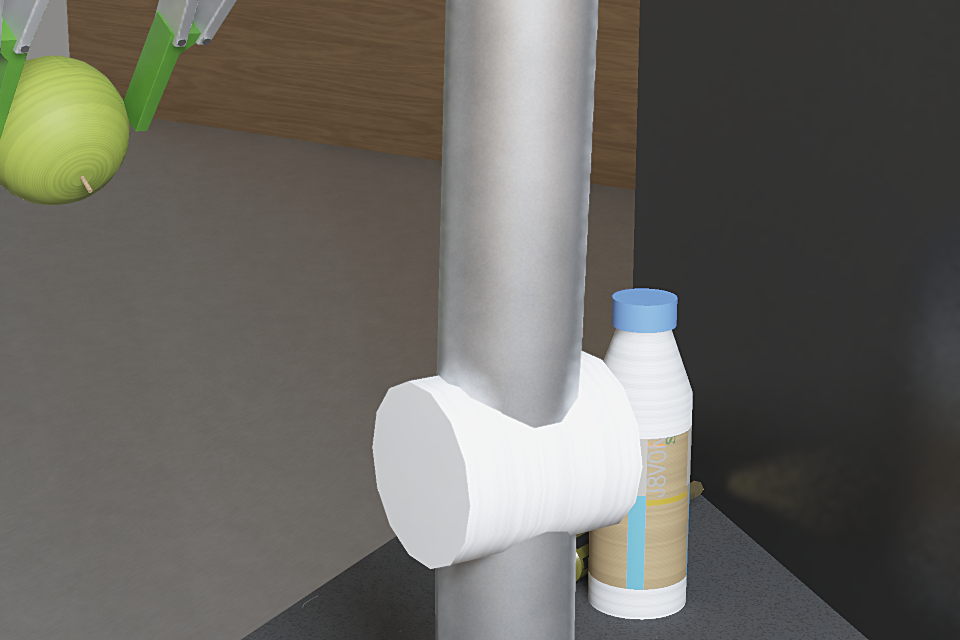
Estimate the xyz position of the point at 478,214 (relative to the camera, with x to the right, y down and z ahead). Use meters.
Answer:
(-0.001, -0.035, 0.667)

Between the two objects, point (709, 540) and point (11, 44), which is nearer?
point (11, 44)

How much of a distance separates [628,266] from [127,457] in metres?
1.609

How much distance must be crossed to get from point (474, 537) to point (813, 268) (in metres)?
0.328

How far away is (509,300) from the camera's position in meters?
0.673

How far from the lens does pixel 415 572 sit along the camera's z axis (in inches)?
39.40

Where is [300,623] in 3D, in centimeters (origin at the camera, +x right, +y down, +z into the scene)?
(-8.4, 14.2, 94.3)

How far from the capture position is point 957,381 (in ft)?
2.730

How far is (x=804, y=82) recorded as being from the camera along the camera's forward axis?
3.098 feet

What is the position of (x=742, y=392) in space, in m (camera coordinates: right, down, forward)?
(0.136, 0.038, 1.041)

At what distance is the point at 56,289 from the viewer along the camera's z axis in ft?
14.656

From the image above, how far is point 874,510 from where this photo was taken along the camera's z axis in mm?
911

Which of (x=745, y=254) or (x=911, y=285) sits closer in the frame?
(x=911, y=285)

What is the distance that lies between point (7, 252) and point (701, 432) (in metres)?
3.900

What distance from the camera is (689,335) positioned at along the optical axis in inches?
43.41

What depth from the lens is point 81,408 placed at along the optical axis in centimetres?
367.5

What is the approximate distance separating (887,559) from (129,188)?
4.730 meters

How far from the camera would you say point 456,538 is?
2.246ft

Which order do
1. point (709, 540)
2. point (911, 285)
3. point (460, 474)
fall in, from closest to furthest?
1. point (460, 474)
2. point (911, 285)
3. point (709, 540)

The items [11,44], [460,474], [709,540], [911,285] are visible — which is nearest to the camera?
[460,474]

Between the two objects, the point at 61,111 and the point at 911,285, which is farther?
the point at 61,111

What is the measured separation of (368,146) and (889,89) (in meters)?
5.158

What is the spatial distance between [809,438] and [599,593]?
0.414 ft
